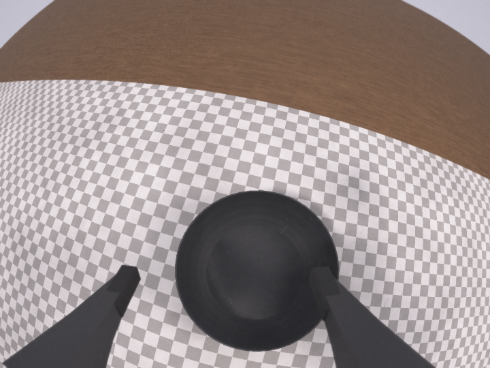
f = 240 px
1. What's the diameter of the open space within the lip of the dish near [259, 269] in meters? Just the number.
0.104
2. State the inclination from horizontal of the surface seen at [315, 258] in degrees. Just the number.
54
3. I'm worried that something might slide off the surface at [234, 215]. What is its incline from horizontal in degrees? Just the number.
53
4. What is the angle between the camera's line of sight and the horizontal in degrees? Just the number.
66
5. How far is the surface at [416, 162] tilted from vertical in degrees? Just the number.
90
